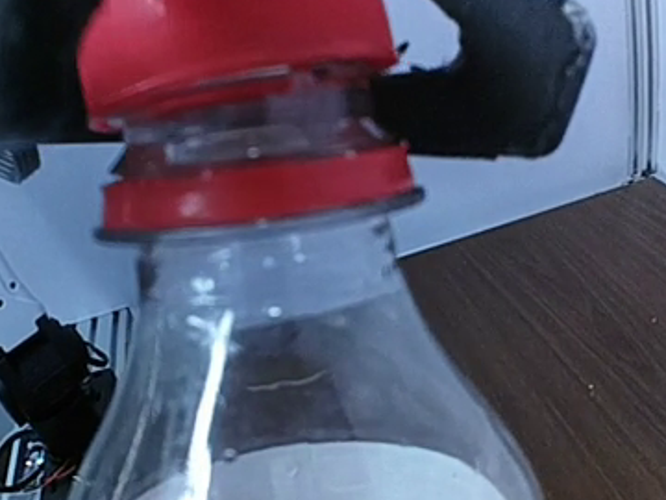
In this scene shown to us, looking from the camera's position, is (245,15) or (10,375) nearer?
(245,15)

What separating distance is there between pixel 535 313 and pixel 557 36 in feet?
1.879

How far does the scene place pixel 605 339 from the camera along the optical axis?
543mm

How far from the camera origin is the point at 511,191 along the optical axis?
30.36 inches

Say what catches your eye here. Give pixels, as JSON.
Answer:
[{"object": "red cap", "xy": [237, 8]}]

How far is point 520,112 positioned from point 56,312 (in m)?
0.768

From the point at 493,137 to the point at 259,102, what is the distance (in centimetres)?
2.8

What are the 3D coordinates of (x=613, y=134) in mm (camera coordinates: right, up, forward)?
(381, 157, 788)

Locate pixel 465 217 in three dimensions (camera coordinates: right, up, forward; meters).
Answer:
(0.164, 0.040, 0.771)

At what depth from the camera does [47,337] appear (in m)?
0.472

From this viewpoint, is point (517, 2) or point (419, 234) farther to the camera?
point (419, 234)

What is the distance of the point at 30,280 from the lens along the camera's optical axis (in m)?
0.703

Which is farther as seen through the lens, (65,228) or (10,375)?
(65,228)

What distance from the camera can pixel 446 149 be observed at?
7.2 centimetres

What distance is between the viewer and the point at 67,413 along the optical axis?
1.672ft

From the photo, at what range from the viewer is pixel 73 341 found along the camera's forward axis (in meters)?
0.489

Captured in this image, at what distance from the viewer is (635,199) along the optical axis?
0.730 metres

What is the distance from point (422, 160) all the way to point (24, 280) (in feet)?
1.637
